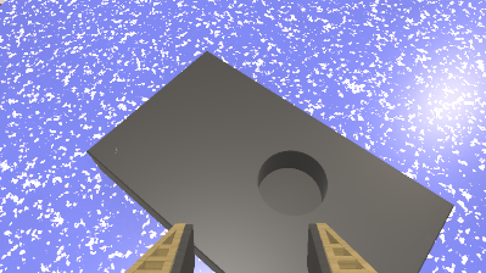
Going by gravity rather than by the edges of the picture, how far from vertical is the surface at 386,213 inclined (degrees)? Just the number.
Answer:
90
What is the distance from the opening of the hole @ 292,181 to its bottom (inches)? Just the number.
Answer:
0.6
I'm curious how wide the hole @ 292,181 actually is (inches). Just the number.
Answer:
1.0
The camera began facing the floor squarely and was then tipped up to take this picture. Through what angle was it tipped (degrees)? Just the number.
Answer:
31
